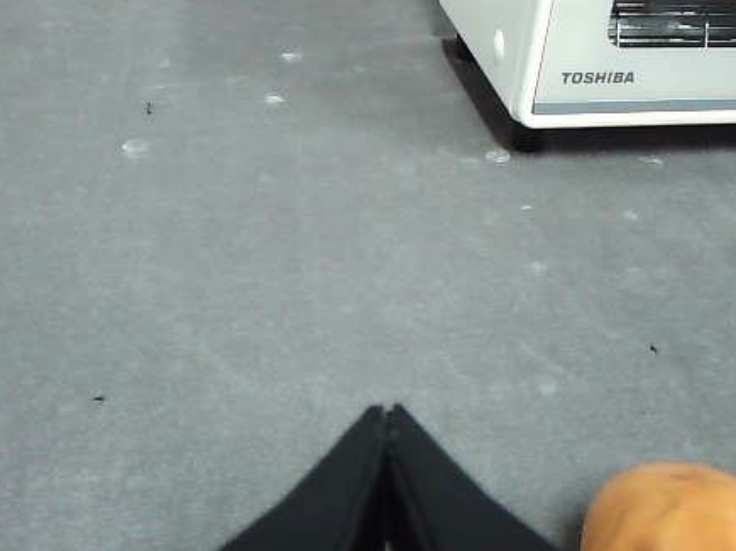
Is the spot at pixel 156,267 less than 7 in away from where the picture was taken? no
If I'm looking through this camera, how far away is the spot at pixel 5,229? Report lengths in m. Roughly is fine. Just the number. 0.37
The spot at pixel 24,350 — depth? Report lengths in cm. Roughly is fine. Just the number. 30
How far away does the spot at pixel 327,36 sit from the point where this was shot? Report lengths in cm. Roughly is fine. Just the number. 60
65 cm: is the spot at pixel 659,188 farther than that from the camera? no
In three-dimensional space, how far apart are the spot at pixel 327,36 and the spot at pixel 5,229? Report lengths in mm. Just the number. 314
